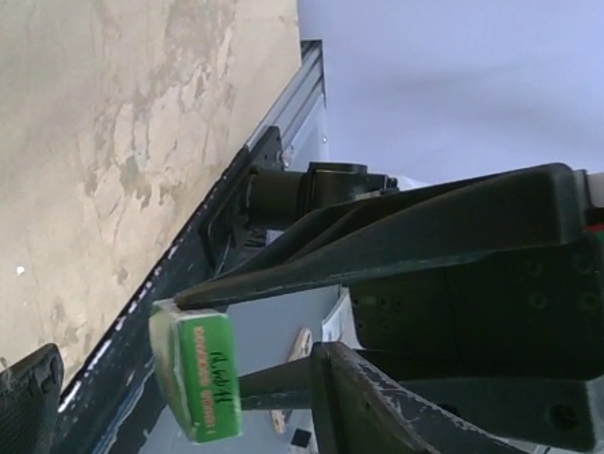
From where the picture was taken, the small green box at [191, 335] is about 6.3 in away.
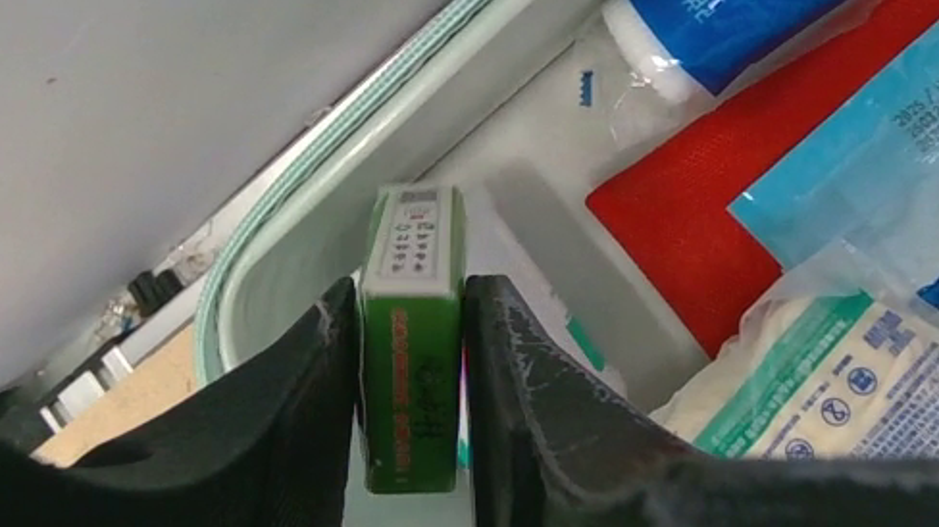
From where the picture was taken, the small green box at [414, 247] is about 5.2 in away.
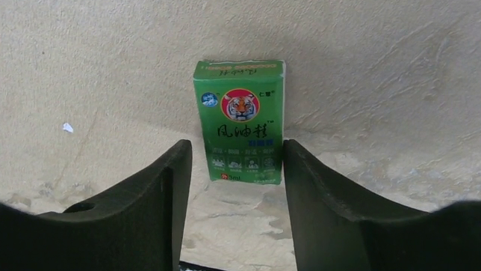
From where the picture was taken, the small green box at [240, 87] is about 4.9 in away.
